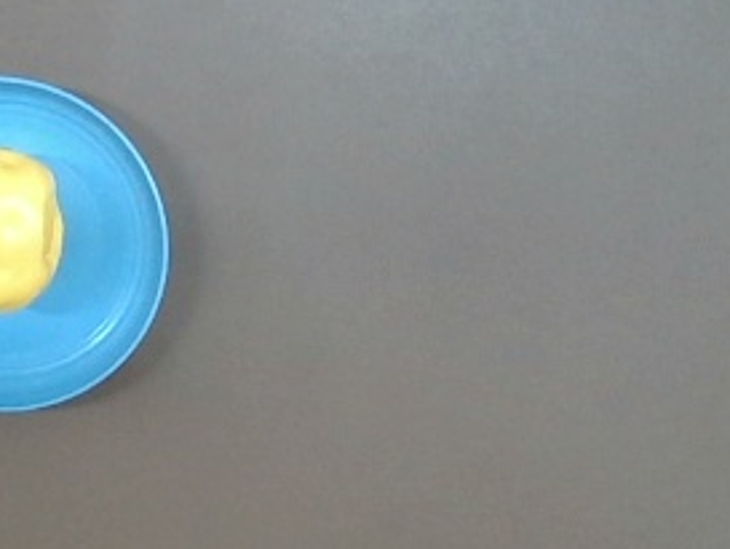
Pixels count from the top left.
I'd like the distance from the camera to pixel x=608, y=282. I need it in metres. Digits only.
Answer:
0.659
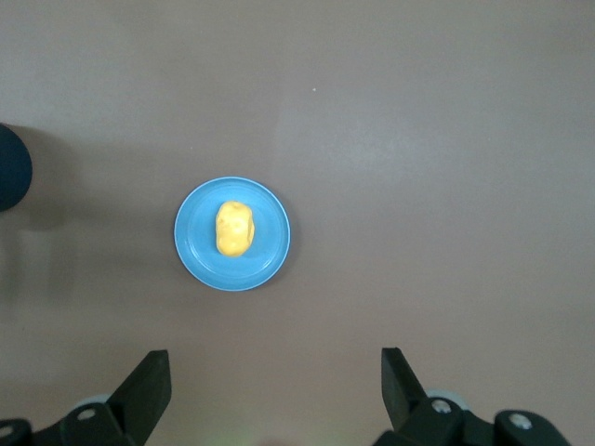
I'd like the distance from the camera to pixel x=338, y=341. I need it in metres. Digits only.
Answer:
0.666
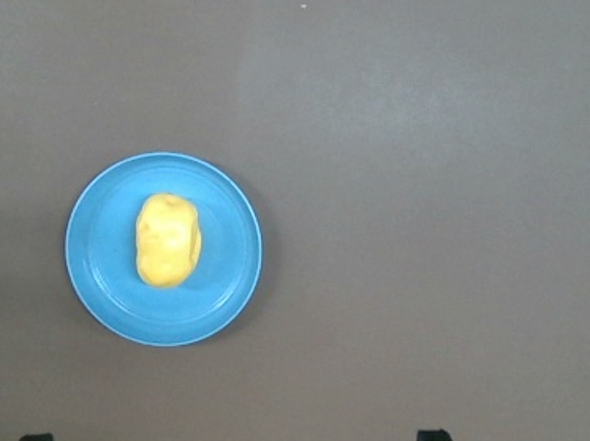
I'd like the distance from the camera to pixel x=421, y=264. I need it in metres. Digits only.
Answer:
0.647
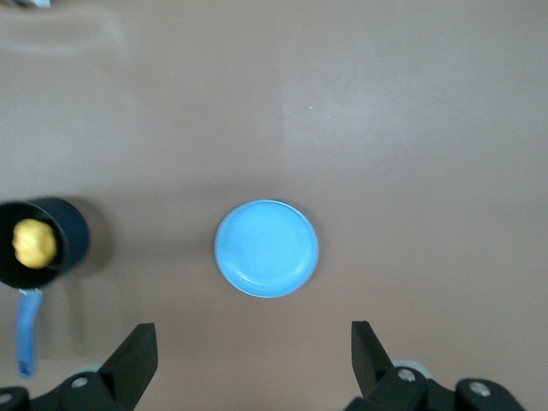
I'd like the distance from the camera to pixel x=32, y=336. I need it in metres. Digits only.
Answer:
0.692
